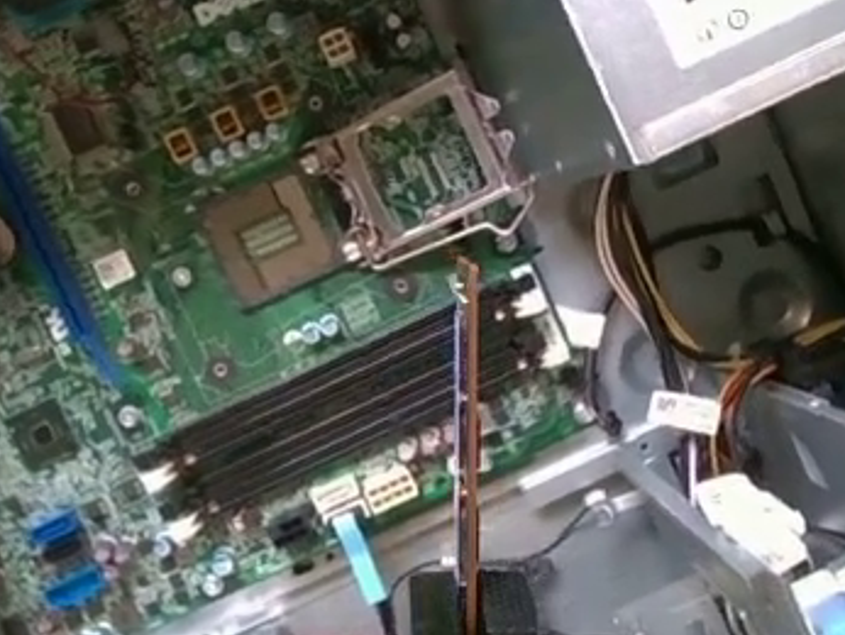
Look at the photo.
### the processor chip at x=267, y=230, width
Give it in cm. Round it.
4

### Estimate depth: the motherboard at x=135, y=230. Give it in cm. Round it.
36

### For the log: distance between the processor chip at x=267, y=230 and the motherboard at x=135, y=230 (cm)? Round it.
5

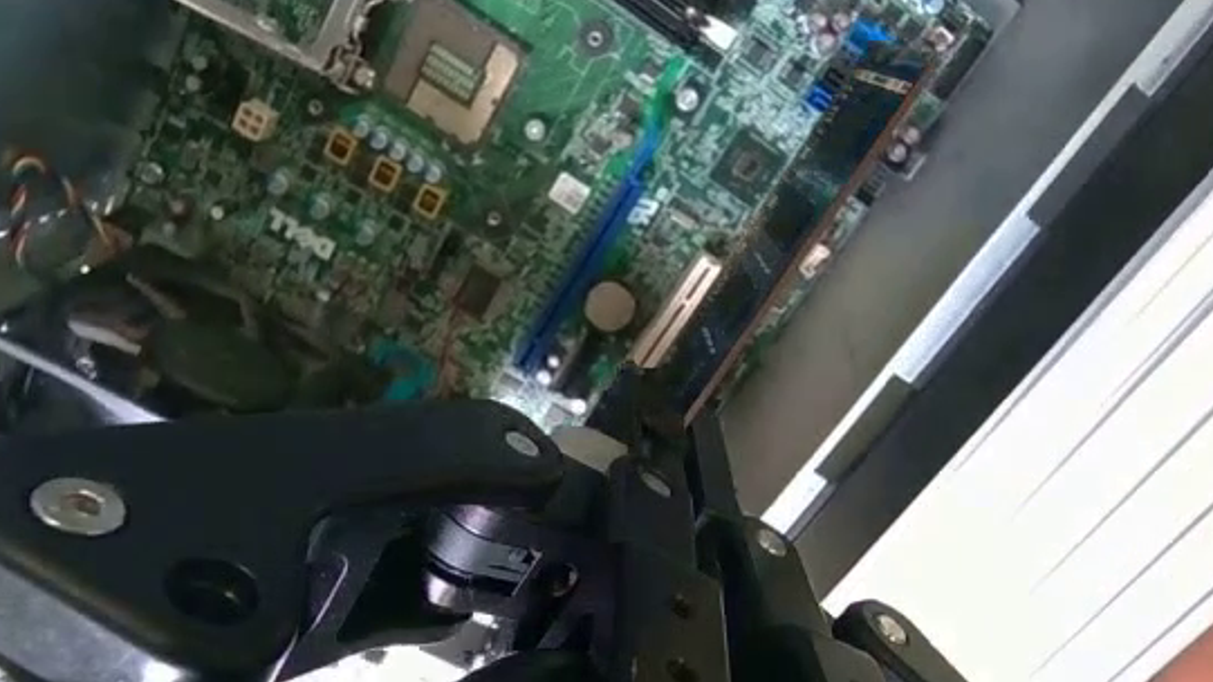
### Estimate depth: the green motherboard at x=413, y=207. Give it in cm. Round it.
34

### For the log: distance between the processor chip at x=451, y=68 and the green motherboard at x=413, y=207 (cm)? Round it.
5

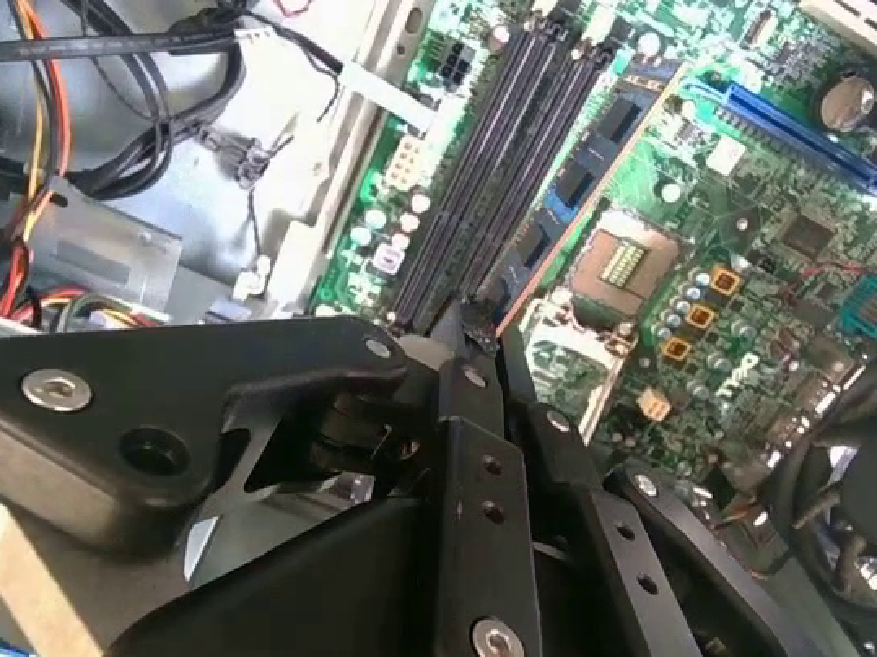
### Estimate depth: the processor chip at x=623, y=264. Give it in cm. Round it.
29

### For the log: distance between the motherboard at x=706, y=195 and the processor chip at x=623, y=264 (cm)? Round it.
4

